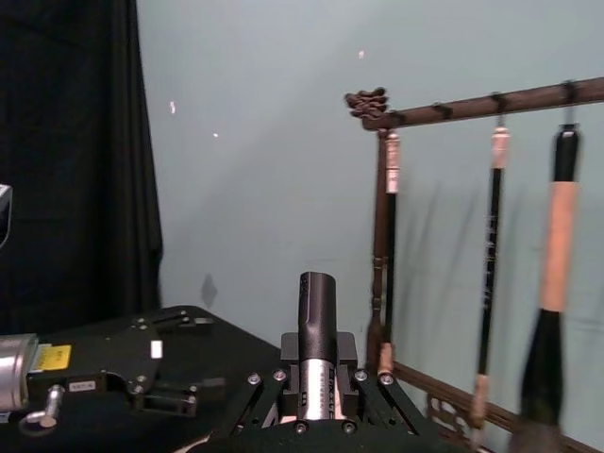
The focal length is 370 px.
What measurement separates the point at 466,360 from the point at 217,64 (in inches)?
26.49

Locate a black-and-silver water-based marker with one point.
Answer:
(319, 362)

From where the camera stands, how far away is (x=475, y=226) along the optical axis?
40.9 cm

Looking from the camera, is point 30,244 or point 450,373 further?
point 30,244

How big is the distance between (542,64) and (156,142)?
2.758 ft

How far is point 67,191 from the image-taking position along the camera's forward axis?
0.854 m

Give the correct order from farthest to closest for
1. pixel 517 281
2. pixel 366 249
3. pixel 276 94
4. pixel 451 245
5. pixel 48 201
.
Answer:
pixel 48 201, pixel 276 94, pixel 366 249, pixel 451 245, pixel 517 281

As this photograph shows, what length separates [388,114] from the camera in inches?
13.56

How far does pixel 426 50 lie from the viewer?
43.5cm

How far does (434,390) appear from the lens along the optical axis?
0.326 metres

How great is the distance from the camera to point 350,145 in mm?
523

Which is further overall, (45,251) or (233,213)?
(45,251)

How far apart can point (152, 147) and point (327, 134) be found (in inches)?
22.72

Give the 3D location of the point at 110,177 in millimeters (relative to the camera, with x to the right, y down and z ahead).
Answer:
(-470, -122, 900)

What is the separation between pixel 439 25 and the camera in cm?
42.0

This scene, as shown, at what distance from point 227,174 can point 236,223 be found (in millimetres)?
99

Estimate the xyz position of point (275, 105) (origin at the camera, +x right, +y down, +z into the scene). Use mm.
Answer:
(-47, -206, 623)

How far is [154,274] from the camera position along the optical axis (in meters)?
0.948
